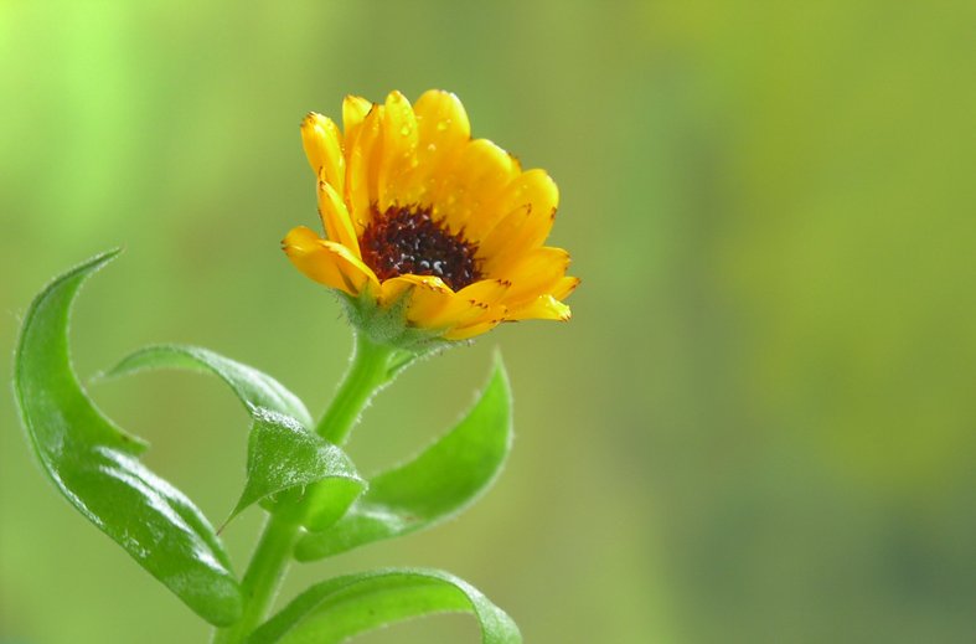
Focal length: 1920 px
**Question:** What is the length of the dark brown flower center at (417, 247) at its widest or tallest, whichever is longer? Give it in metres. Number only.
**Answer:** 0.018

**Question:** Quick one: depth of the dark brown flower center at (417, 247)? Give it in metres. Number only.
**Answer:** 0.275

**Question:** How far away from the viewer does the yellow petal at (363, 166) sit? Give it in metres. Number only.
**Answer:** 0.266

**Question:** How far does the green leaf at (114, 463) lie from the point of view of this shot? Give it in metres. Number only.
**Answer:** 0.269

